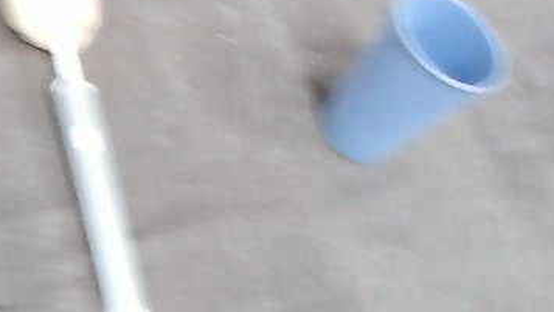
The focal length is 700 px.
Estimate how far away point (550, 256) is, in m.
0.554
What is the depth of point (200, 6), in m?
0.513
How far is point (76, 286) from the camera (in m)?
0.380
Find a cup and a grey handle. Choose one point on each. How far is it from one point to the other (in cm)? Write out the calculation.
Cup: at (390, 93), depth ≈ 45.2 cm
Grey handle: at (86, 140), depth ≈ 40.6 cm
Gap in the image plane ≈ 19.1 cm
Depth gap = 45.2 - 40.6 = 4.6 cm
Straight-line distance = √(gap in the image plane² + depth gap²) = √(19.1² + 4.6²) = 19.6 cm
